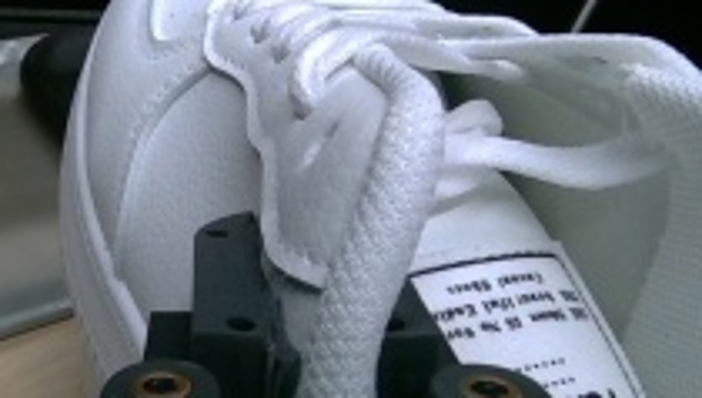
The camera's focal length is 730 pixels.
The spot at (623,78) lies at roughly 11 centimeters from the camera.
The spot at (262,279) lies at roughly 9 centimeters from the camera.
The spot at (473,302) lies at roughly 11 centimeters from the camera.
